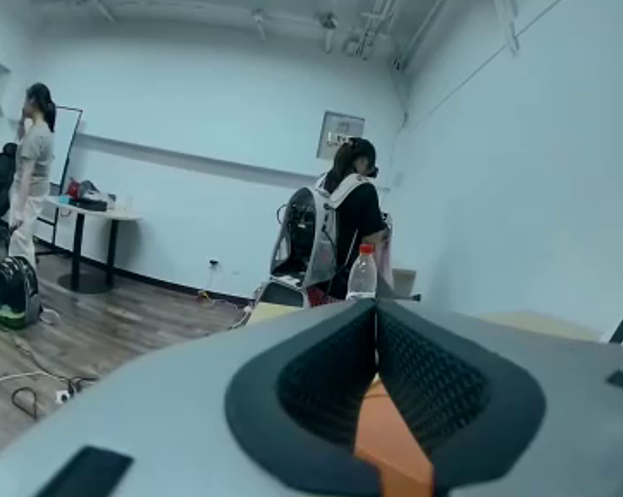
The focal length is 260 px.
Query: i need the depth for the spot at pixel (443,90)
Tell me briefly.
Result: Somewhere near 1.66 m.
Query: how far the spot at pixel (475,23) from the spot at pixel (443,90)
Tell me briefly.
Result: roughly 0.61 m
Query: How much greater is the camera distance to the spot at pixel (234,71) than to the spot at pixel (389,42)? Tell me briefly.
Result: Around 0.40 m deeper.
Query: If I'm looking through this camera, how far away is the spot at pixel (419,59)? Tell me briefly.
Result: Estimated at 2.16 m.
